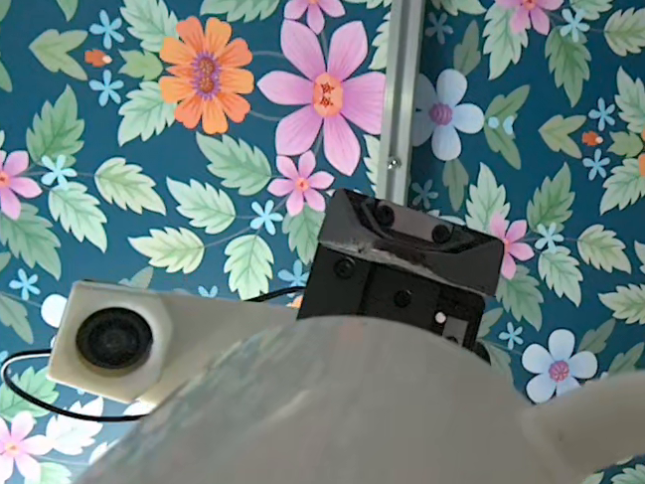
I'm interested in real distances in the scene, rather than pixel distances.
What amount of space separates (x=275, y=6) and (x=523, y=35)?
255 millimetres

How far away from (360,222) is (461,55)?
54.5 cm

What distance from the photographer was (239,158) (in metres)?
0.788

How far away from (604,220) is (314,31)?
362 mm

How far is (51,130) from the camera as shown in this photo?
82.0 cm

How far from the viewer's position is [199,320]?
0.914 feet

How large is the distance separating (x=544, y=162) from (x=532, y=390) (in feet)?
0.818

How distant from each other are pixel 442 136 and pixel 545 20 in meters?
0.162

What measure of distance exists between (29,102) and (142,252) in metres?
0.166

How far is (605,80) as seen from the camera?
0.705 meters

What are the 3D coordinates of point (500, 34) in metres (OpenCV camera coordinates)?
(0.192, -0.212, 0.724)

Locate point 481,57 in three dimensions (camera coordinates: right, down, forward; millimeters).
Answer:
(173, -189, 730)

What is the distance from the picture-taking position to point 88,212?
0.821 meters

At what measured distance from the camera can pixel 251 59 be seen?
776 millimetres

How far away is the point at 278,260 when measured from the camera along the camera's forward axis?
31.04 inches

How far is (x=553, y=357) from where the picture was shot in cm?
73.9

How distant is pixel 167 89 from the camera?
79.5 cm

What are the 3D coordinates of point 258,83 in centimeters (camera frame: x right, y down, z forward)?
(-5.2, -15.1, 77.7)
